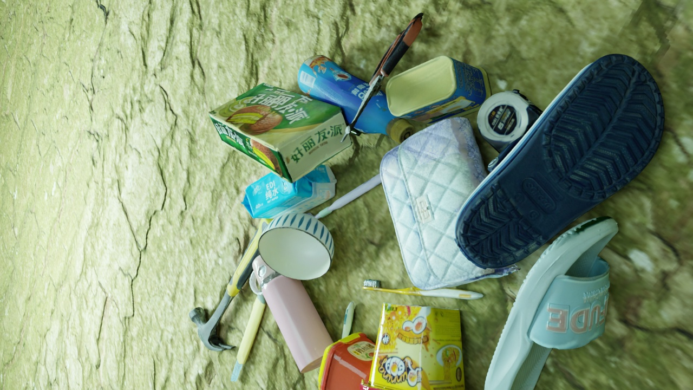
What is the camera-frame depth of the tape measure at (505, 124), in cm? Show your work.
Edge pixels: (524, 95), (485, 140)
Real size across the view ≈ 6.9 cm
Size in the image = sqrt((524 - 485)^2 + (140 - 95)^2) = 60 px
Focal length ≈ 500 px
Distance from the camera = focal length * real size / size in the image = 500 * 6.9 / 60 = 57.5 cm
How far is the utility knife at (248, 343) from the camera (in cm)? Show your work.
Edge pixels: (262, 296), (234, 381)
Real size across the view ≈ 16.6 cm
Size in the image = sqrt((262 - 234)^2 + (381 - 296)^2) = 89 px
Distance from the camera = focal length * real size / size in the image = 500 * 16.6 / 89 = 93.3 cm
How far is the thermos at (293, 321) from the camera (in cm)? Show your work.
Edge pixels: (259, 255), (316, 368)
Real size across the view ≈ 20.4 cm
Size in the image = sqrt((316 - 259)^2 + (368 - 255)^2) = 127 px
Distance from the camera = focal length * real size / size in the image = 500 * 20.4 / 127 = 80.3 cm
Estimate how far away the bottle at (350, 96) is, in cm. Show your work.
Edge pixels: (304, 61), (404, 140)
Real size across the view ≈ 18.1 cm
Size in the image = sqrt((404 - 304)^2 + (140 - 61)^2) = 127 px
Distance from the camera = focal length * real size / size in the image = 500 * 18.1 / 127 = 71.3 cm
